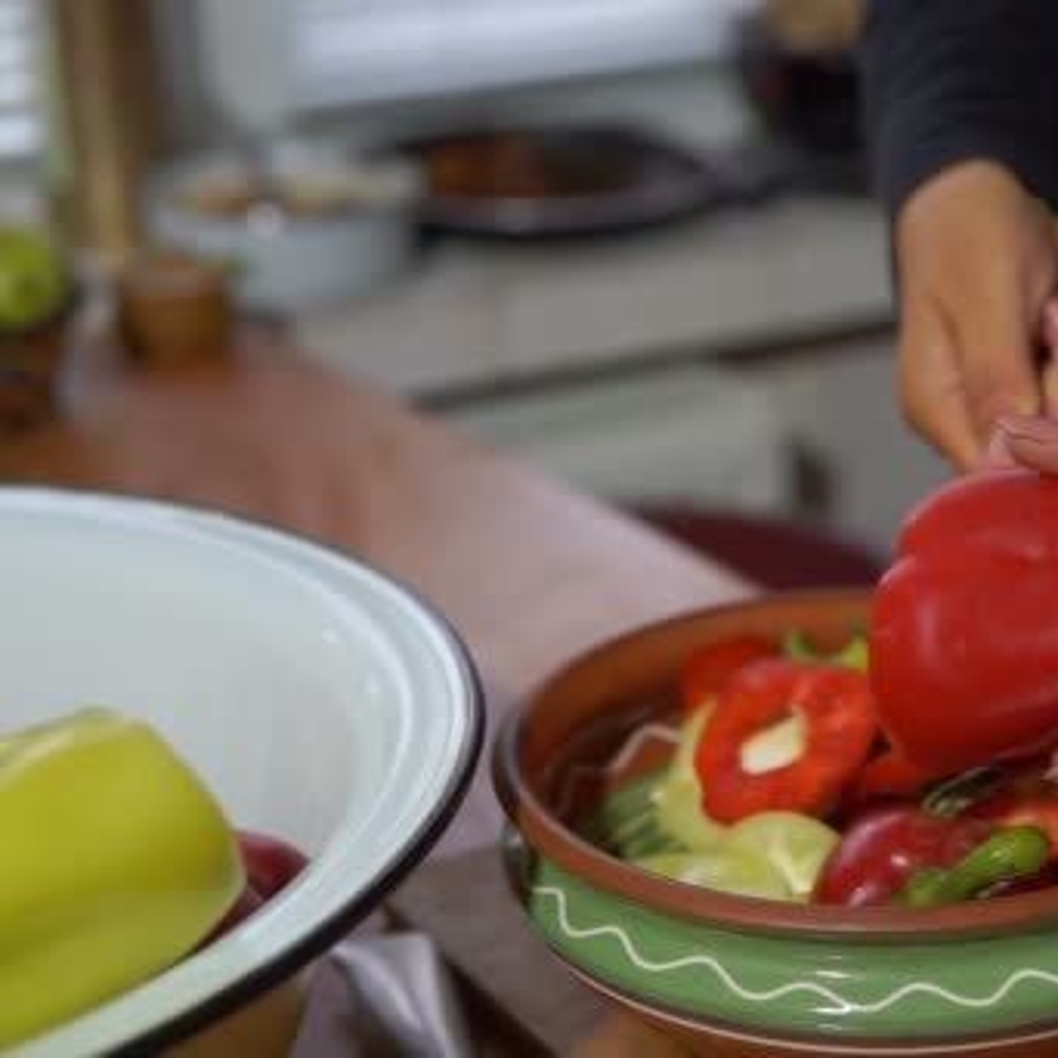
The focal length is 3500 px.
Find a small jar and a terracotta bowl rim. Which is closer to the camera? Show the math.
Small jar: at (174, 307), depth ≈ 151.2 cm
Terracotta bowl rim: at (827, 917), depth ≈ 80.4 cm
Depths: 80.4 < 151.2
Answer: terracotta bowl rim
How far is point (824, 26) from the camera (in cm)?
211.3
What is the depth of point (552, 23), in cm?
224.6
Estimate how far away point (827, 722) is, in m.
0.892
